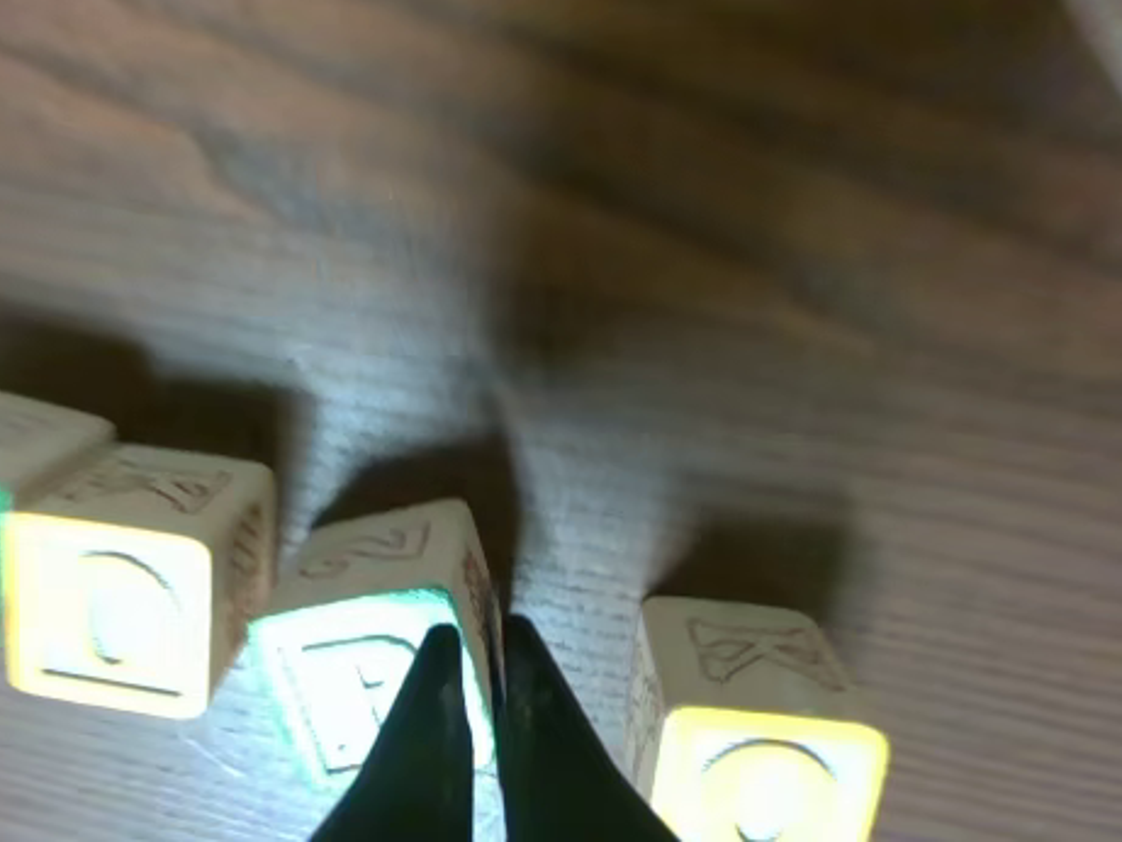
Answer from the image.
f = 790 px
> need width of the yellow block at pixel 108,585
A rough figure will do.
31 mm
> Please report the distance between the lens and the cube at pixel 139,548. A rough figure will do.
109 mm
